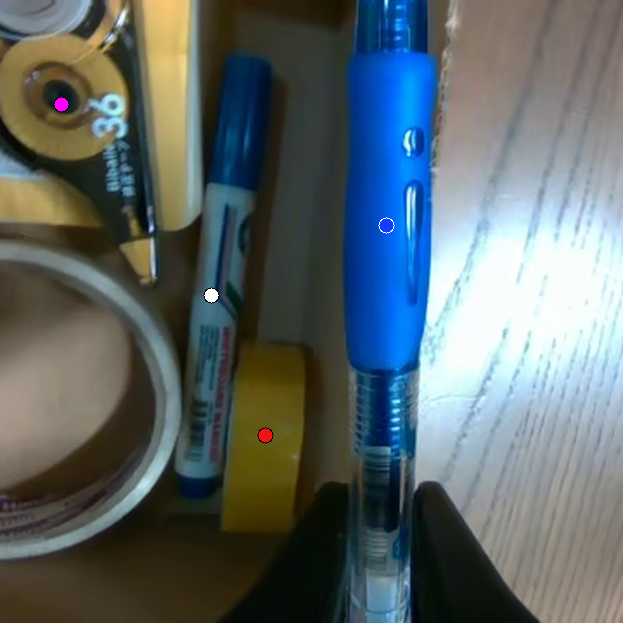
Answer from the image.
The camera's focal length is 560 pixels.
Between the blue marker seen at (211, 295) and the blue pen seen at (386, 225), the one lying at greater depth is the blue marker.
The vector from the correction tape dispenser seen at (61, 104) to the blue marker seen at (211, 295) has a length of 0.06 meters.
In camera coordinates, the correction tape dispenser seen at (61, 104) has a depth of 0.13 meters.
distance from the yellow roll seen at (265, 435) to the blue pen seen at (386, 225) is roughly 0.10 meters
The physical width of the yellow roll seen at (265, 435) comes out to 0.02 meters.
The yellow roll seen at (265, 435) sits 0.15 meters from the camera.
